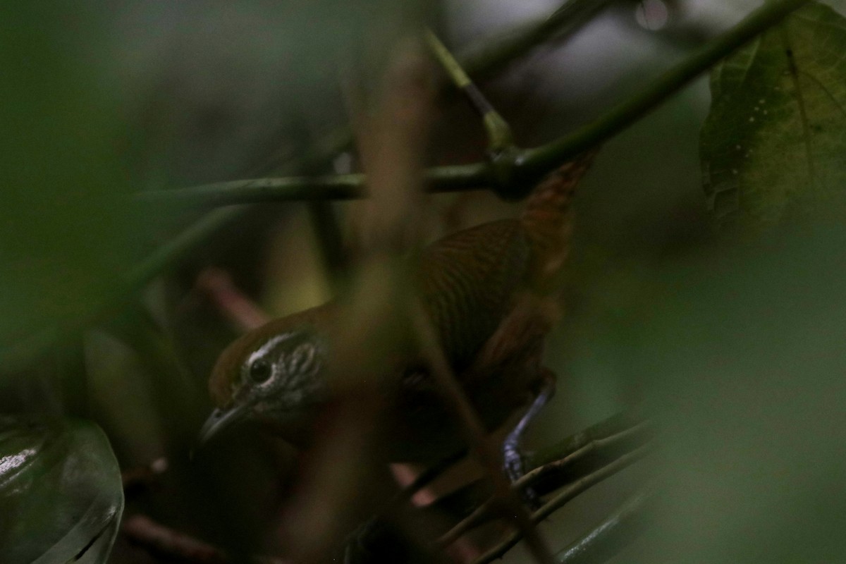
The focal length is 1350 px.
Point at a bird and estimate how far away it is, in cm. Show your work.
Position in the image: (467, 319)
Endpoints: (203, 441), (562, 272)
Size in the image = sqrt((562 - 203)**2 + (441 - 272)**2) = 397 px
Actual size ~ 10.5 cm
Distance from the camera = focal length * actual size / size in the image = 1350 * 10.5 / 397 = 35.7 cm
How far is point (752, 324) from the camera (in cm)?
19.0
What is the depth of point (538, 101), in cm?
43.0
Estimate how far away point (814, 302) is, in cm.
18.6
